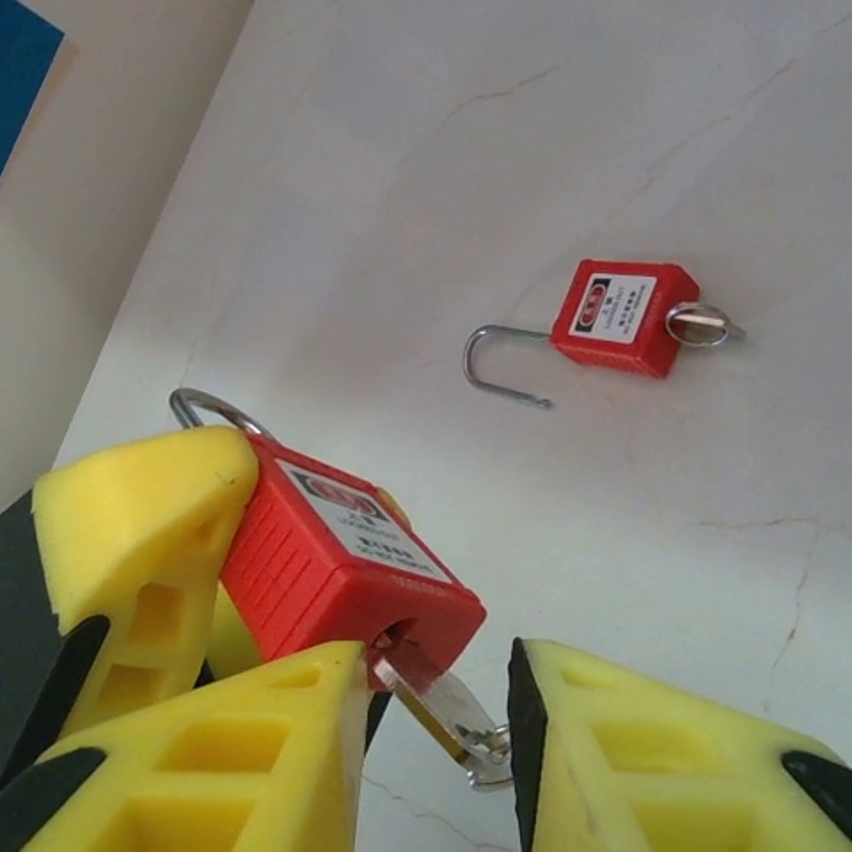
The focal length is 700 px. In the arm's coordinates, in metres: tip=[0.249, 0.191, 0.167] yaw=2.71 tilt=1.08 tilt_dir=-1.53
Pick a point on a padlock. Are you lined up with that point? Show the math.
Padlock: at (625, 318)
Spot straight below the gripper: (788, 719)
Gap right in the image ~ -0.025 m
Gap up in the image ~ 0.137 m
Image right, in the arm's axes = (cos(yaw), sin(yaw)) = (cos(2.71), sin(2.71)) = (-0.908, 0.418)
Image up, in the arm's axes = (-sin(yaw), cos(yaw)) = (-0.418, -0.908)
Move = gap right * image right + gap up * image up = -0.025 * (-0.908, 0.418) + 0.137 * (-0.418, -0.908) = (-0.035, -0.135) m
Goal = tip + move = (0.249, 0.191) + (-0.035, -0.135) = (0.214, 0.056) m
Distance to move = sqrt((-0.035)**2 + (-0.135)**2) = 0.139 m
Lined up (within 0.02 m)? 0.139 >= 0.02, so no
